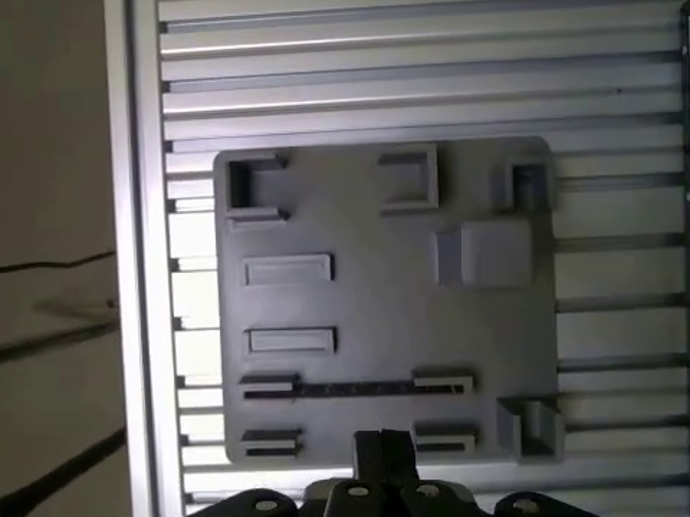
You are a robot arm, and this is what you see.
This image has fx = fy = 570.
the grey fixture tray at pixel [377, 270] depth (cm): 36.6
depth to the surface at [97, 129] (cm): 117.8
the surface at [219, 79] observed depth (cm): 38.2
the surface at [509, 82] depth (from camera) (cm): 37.4
